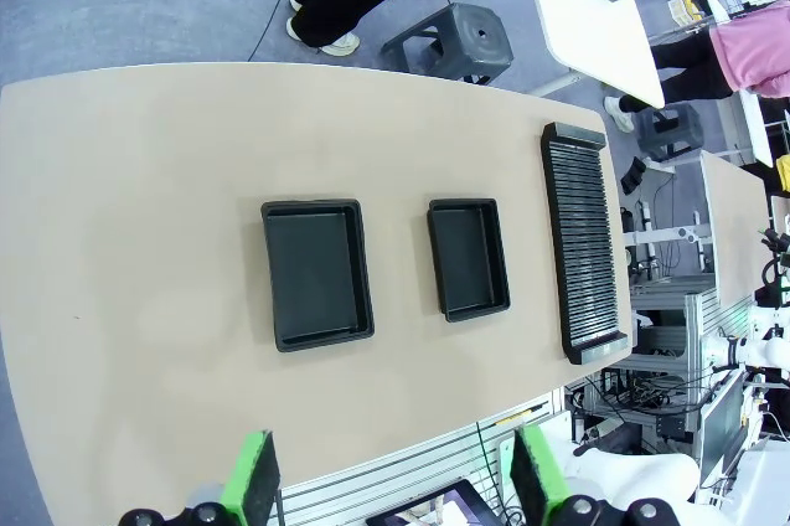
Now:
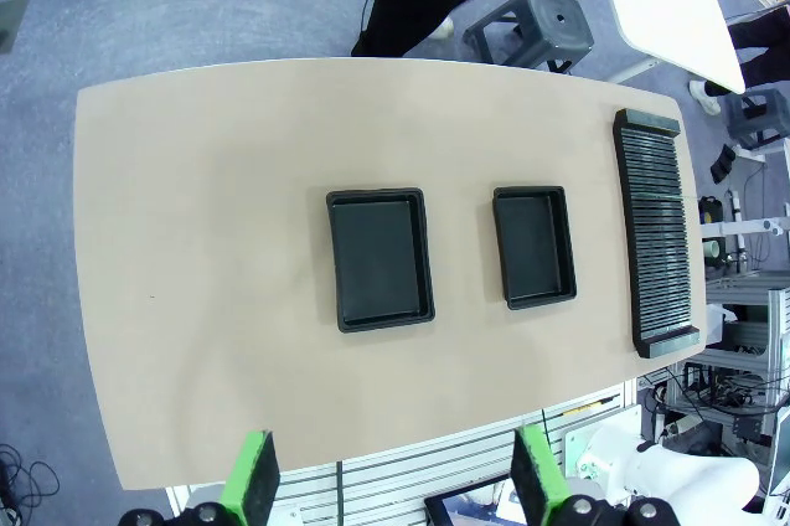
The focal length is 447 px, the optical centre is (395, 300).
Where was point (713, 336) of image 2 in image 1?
[633, 341]
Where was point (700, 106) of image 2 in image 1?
[613, 121]
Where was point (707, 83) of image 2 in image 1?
[623, 99]
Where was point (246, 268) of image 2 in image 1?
[175, 285]
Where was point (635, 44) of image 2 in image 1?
[564, 60]
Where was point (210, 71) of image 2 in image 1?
[141, 70]
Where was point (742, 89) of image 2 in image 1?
[662, 105]
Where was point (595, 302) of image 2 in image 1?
[527, 312]
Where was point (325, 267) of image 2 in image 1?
[259, 283]
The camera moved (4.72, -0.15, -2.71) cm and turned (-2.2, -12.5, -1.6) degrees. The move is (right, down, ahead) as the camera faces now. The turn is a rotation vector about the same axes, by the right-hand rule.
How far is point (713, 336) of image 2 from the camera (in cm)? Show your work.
In image 1: (633, 341)
Lens distortion: too large to triangulate
Depth by eye ≈ 164.2 cm
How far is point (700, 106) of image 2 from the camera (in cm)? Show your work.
In image 1: (613, 121)
Lens distortion: too large to triangulate
Depth by eye ≈ 209.6 cm
